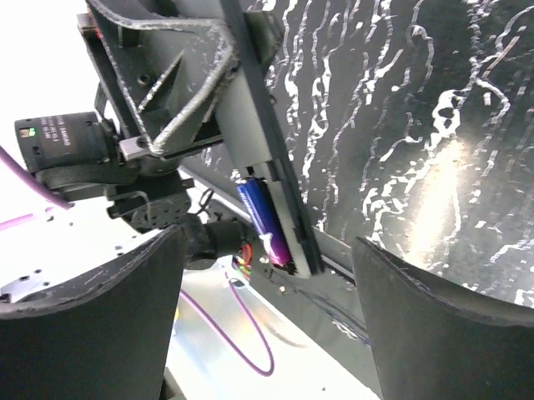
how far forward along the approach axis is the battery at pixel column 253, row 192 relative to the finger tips Approx. 17 millimeters
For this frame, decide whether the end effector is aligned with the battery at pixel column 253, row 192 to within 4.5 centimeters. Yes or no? Yes
